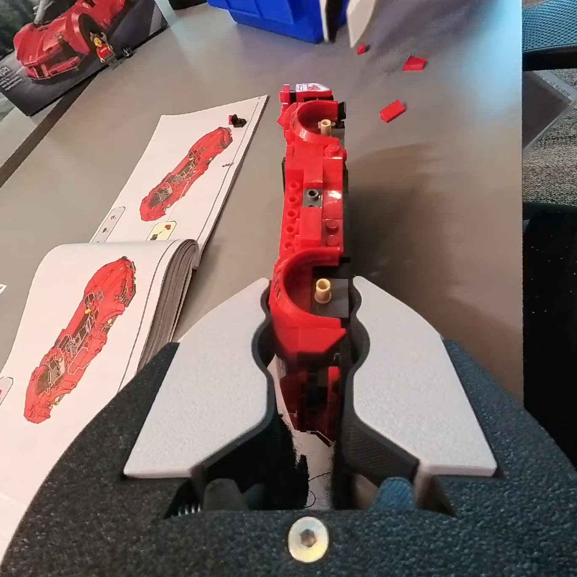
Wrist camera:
Input: What's the range from the camera to pixel (293, 255)? Use a full sentence.
Output: The z-distance from the camera to pixel (293, 255) is 4.5 inches.
Input: is pixel (313, 213) closer than 2 inches to the camera
Write 1 for yes and 0 for no.
Output: 0
Input: Estimate depth: pixel (131, 392). Use a full sentence.
Output: The depth of pixel (131, 392) is 3.2 inches.
Input: Depth estimate for pixel (411, 135), please. Use a full sentence.
Output: Relative to the camera, pixel (411, 135) sits at a depth of 9.0 inches.
